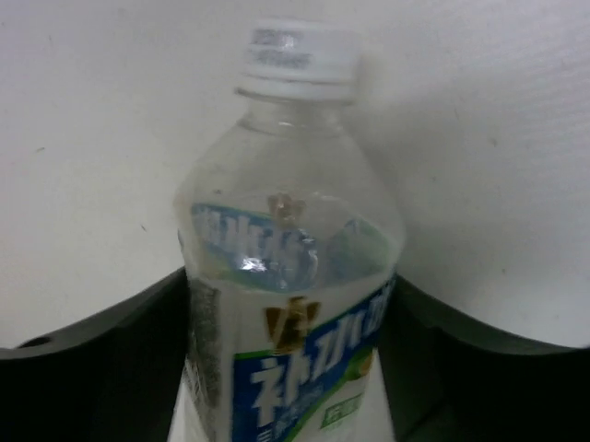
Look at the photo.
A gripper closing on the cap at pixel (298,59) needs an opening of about 1.0 in.
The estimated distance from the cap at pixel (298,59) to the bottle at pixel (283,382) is 4.1 in.
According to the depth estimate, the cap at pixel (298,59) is 5.0 in from the camera.
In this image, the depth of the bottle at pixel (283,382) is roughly 4.0 in.
